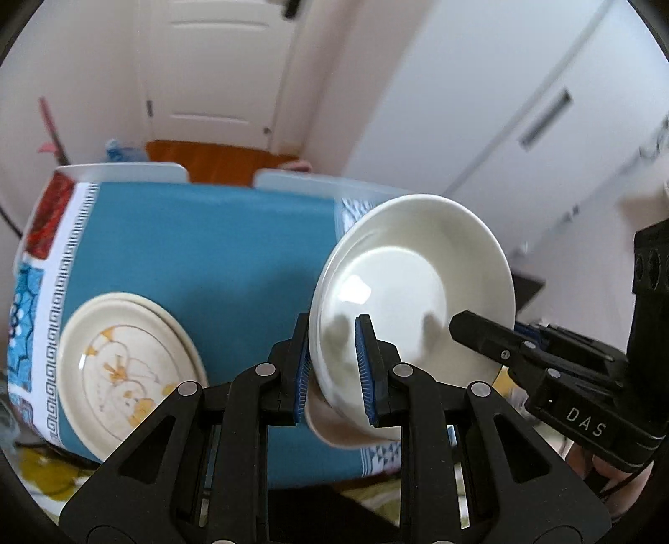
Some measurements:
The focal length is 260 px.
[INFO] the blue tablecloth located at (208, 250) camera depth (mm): 298
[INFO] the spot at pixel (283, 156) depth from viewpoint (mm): 1396
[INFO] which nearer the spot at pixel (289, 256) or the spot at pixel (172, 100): spot at pixel (289, 256)
